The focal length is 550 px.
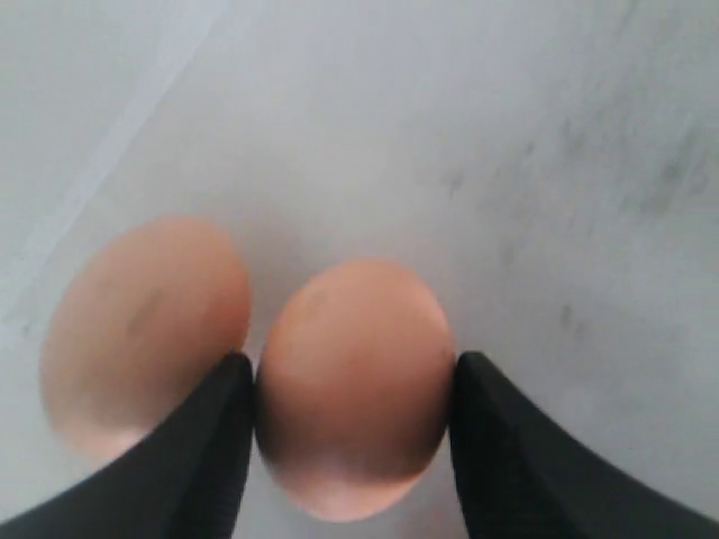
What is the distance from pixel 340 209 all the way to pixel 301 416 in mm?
55

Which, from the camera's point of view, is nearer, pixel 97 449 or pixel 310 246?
pixel 97 449

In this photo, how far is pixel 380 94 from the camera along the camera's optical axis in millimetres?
132

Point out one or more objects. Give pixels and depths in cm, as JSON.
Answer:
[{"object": "box floor", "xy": [584, 168], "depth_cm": 12.2}]

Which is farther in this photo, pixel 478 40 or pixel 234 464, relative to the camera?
pixel 478 40

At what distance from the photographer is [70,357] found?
114mm

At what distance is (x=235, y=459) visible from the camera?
0.336 ft

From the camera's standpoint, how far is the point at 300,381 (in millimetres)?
103

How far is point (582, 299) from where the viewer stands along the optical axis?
0.126 metres

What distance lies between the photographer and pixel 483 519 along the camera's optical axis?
9.8cm

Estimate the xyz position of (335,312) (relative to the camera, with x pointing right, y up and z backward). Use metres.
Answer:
(-0.004, -0.013, -0.107)

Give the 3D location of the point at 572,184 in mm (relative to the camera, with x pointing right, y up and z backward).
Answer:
(47, 14, -123)

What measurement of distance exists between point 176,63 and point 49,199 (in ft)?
0.183

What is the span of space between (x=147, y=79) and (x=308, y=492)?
11.0 centimetres

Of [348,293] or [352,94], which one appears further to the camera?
[352,94]

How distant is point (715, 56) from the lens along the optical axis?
11.4 cm

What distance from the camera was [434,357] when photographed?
0.351ft

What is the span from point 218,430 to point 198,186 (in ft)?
0.249
